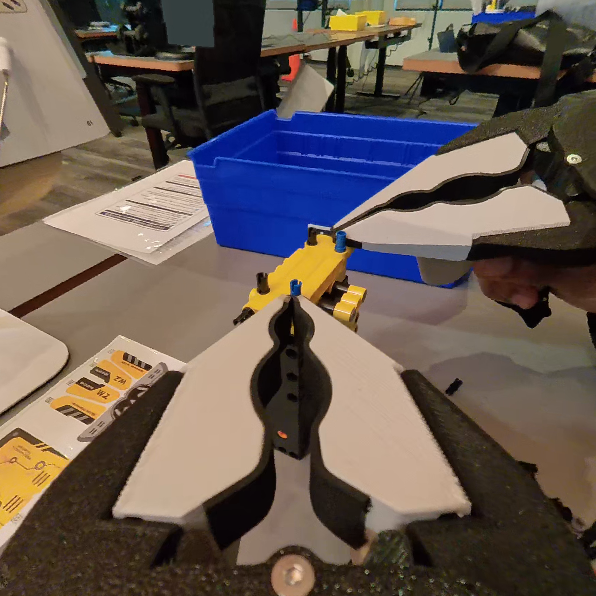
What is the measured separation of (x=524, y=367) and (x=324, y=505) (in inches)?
10.86

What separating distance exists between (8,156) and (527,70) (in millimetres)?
1478

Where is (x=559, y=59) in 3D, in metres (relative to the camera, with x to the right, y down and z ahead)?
(0.753, -0.669, 1.167)

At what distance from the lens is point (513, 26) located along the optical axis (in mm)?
1236

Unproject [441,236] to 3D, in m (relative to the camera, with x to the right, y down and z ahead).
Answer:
(0.066, -0.026, 0.177)

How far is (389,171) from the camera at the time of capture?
519 mm

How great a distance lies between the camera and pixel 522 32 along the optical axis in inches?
48.66

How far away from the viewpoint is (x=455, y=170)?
0.19 m

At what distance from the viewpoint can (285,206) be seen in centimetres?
38.0

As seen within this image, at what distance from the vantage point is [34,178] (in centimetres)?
24.8

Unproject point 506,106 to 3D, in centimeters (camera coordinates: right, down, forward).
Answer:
(73.8, -65.6, 141.6)

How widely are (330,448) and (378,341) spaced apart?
24.8cm

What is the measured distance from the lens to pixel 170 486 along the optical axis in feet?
0.21

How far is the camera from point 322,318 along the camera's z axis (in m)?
0.12

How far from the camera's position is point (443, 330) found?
32.4 cm

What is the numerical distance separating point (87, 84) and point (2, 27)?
0.05 metres
